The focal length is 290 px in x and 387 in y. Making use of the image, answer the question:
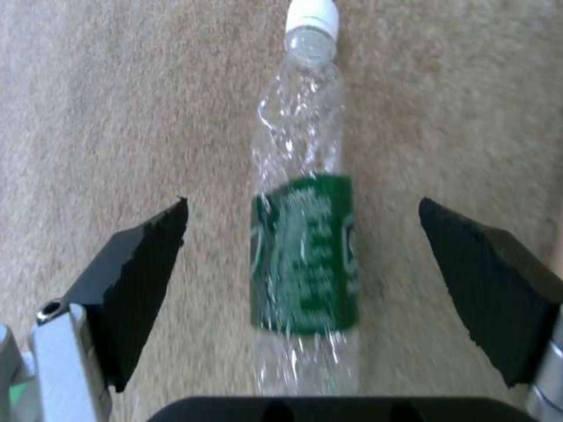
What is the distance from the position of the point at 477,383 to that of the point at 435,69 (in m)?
0.112

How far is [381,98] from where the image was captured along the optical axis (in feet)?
0.499

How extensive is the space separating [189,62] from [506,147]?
21.3cm

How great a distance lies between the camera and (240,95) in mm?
199

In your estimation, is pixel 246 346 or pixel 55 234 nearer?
pixel 246 346

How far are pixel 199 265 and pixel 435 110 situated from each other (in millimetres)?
164

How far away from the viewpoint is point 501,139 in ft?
0.412

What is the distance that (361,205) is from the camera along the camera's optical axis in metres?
0.153

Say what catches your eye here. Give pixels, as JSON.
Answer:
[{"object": "crushed clear bottle", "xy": [302, 245]}]

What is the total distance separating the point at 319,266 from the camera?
0.340ft

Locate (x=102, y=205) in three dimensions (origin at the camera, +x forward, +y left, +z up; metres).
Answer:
(0.270, 0.171, 0.004)

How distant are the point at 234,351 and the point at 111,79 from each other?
23.7cm

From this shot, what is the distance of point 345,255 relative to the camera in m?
0.106

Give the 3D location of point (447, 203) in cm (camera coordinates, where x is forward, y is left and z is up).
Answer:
(13.4, -7.9, 0.3)

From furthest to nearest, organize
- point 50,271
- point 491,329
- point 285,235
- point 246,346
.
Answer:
point 50,271, point 246,346, point 285,235, point 491,329

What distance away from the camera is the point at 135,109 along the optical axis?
25.7 centimetres

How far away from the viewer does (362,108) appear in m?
0.156

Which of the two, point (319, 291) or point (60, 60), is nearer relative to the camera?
point (319, 291)
